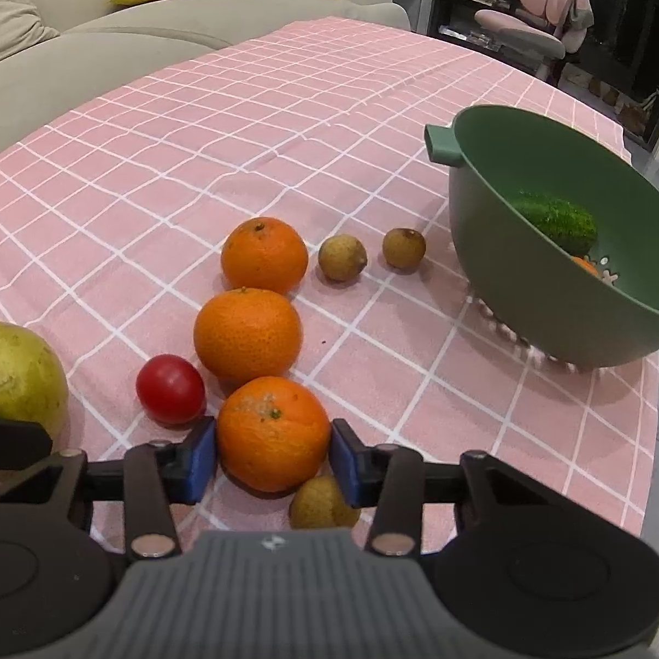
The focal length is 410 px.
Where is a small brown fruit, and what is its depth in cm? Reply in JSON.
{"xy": [403, 244], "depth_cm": 22.0}
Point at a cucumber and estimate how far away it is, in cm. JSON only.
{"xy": [560, 219], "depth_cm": 20.5}
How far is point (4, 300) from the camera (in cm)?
21.5
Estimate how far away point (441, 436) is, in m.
0.17
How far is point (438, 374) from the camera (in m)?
0.19
